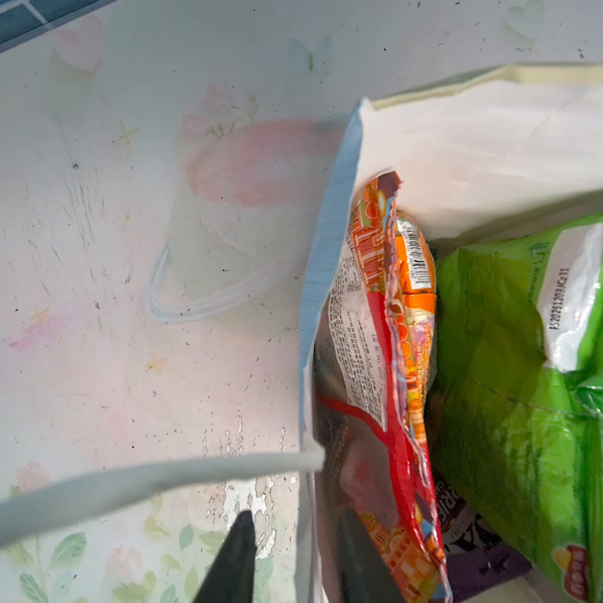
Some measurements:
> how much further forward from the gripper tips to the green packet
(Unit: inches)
2.7
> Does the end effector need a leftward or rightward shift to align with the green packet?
right
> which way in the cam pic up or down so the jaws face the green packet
up
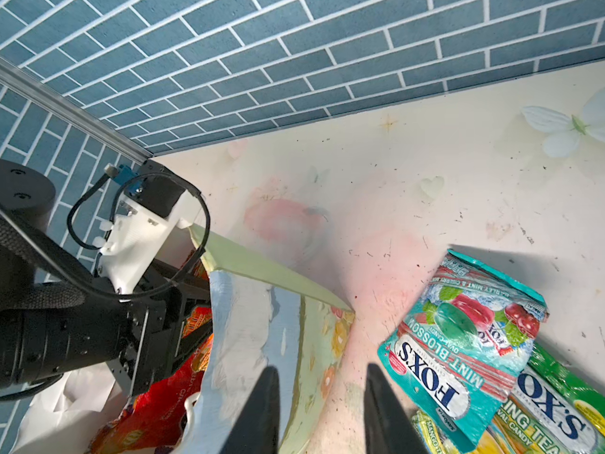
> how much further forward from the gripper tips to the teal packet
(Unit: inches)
6.6
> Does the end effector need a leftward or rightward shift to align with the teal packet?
right
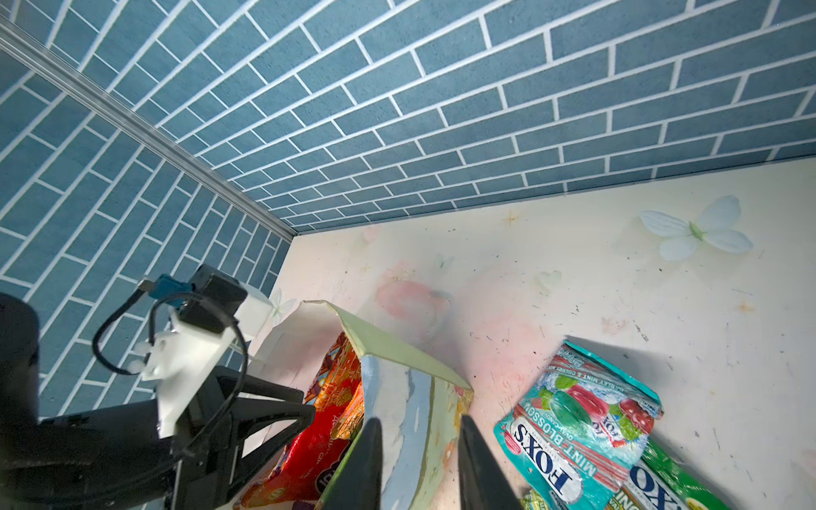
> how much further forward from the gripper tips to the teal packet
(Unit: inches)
5.8
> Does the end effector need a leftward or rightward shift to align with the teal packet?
right
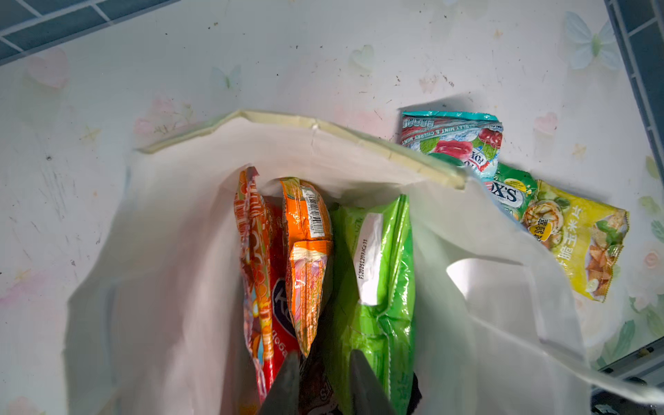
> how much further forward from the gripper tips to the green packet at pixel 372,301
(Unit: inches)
1.4
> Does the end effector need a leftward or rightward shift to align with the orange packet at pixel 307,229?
left
